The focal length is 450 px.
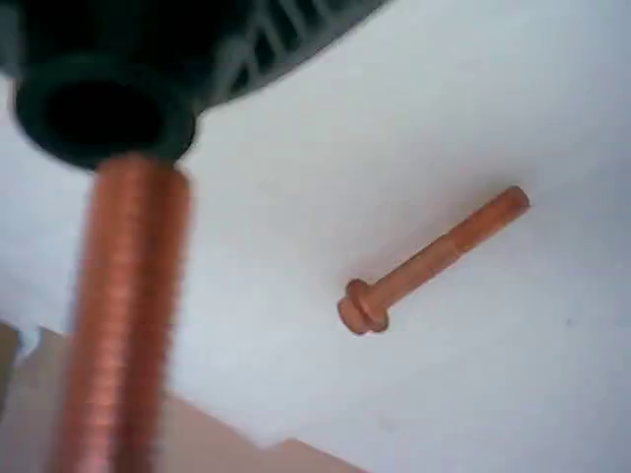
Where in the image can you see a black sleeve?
(104, 115)

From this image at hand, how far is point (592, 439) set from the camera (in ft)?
0.730

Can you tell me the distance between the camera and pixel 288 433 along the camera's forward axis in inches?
9.08

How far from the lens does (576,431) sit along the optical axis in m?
0.225

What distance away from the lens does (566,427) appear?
0.227 m

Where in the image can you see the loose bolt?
(429, 261)

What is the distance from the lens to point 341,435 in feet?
0.750
